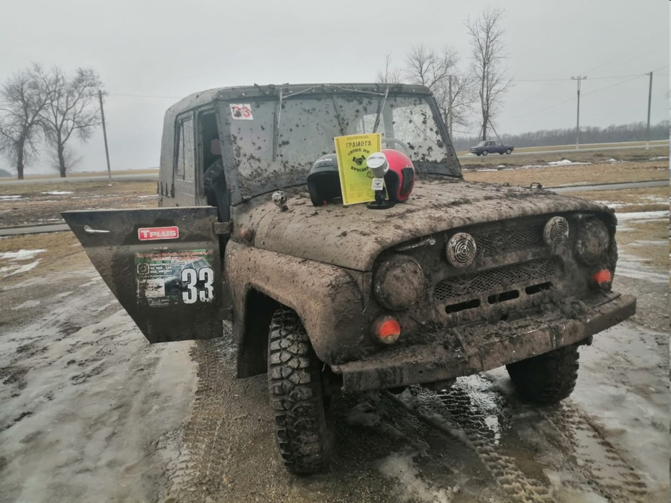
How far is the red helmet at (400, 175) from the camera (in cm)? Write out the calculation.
Edge pixels: (397, 149), (401, 202)
Actual size ≈ 29.8 cm
Size in the image = √((401 − 397)² + (202 − 149)²) = 53 px
Focal length ≈ 540 px
Distance = focal length × actual size / size in the image = 540 × 29.8 / 53 = 303.6 cm
